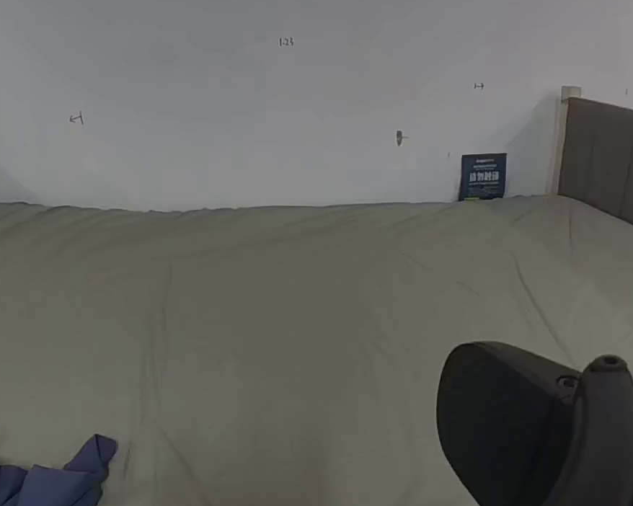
pixel <223, 178> camera distance: 1173 millimetres
pixel <427, 344> camera distance: 632 millimetres
pixel <344, 264> camera distance: 859 millimetres
pixel <332, 81> camera distance: 1097 millimetres
pixel <495, 58> camera distance: 1140 millimetres
pixel <242, 426> camera distance: 479 millimetres
